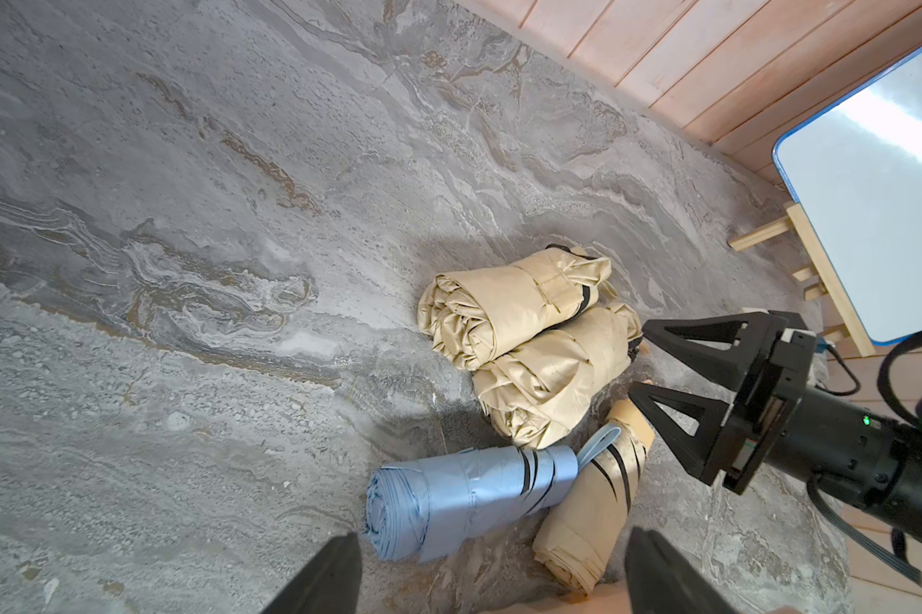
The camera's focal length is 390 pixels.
To line the gripper up with the beige umbrella at [483, 310], it needs to move 0.3 inches to the left.
The beige umbrella at [483, 310] sits 10.1 inches from the camera.
